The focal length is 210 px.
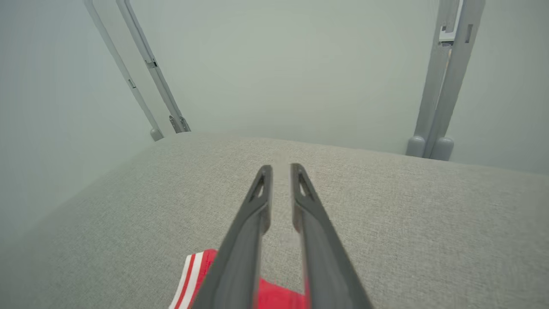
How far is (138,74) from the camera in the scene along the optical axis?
34.09 inches

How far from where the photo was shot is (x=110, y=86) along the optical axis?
0.766 m

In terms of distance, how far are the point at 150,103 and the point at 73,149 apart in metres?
0.350

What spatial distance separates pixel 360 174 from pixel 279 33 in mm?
469

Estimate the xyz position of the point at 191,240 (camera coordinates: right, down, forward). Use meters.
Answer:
(-0.102, 0.107, 0.259)

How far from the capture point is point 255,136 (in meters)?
0.859

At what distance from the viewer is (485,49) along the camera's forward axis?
0.405 m

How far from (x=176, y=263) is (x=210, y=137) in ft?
1.016

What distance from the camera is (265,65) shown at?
65.8 cm

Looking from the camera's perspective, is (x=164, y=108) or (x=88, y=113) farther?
(x=164, y=108)

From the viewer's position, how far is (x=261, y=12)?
0.571 meters

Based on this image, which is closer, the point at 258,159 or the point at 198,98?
the point at 258,159

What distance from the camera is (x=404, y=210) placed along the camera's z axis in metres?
0.240

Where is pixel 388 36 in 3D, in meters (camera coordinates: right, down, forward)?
(0.258, -0.265, 0.470)

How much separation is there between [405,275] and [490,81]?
0.496 metres

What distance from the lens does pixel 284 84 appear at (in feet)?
2.180

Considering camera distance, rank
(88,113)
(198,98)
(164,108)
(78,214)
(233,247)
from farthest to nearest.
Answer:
1. (164,108)
2. (198,98)
3. (88,113)
4. (78,214)
5. (233,247)
